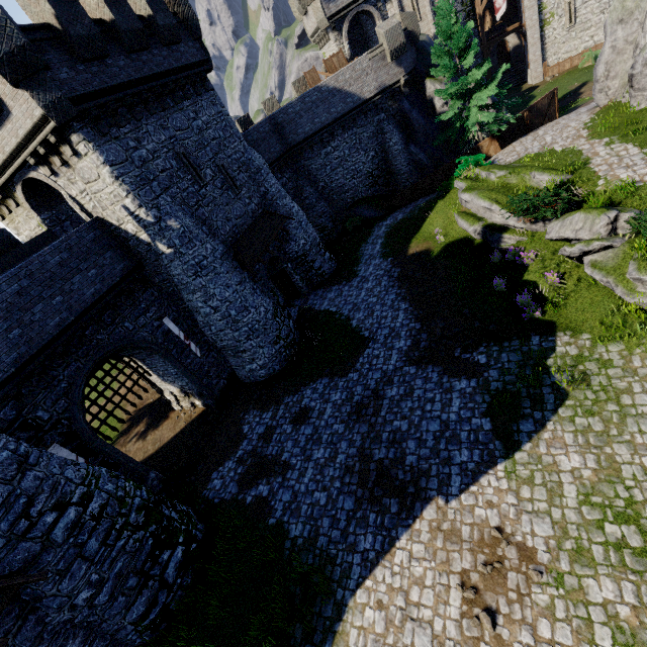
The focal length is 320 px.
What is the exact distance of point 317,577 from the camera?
9750mm

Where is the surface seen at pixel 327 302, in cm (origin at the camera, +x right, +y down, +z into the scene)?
(24, -138, 2153)

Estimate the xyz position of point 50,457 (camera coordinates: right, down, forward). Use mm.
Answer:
(-8658, 4241, 10242)

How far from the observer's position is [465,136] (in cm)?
2464

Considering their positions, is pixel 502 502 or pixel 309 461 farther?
pixel 309 461

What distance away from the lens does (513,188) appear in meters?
16.4

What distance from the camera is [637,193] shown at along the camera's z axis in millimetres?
11977

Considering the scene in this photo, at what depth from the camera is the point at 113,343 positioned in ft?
49.2

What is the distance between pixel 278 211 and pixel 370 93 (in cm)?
1273

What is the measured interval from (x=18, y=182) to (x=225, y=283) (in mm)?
10080

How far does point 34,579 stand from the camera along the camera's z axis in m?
8.30

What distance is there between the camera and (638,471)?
7.93 metres

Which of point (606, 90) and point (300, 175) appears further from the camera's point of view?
point (300, 175)

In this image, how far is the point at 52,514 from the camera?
9273 millimetres

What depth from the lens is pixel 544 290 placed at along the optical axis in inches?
494

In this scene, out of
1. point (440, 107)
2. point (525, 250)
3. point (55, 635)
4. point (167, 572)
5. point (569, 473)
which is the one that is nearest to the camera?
point (569, 473)

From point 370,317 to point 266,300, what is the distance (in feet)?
19.5

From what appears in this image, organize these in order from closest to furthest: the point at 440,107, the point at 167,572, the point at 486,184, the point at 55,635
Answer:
the point at 55,635 → the point at 167,572 → the point at 486,184 → the point at 440,107

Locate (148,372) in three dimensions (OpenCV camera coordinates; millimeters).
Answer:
(-10344, 2892, 19078)

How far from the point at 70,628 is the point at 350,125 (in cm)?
3167

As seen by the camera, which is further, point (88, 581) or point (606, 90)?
point (606, 90)

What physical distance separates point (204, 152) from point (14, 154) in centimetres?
780

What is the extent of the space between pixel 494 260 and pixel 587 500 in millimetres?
10959
